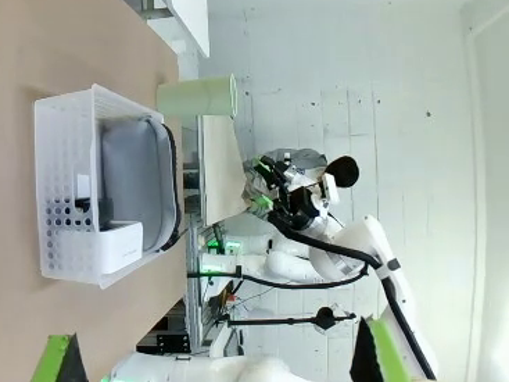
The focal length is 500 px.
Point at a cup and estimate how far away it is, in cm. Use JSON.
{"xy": [200, 96], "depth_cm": 98.9}
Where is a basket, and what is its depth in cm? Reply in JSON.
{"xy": [58, 179], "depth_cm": 52.1}
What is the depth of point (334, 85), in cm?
393.0
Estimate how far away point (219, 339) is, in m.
2.578
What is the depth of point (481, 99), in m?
3.400
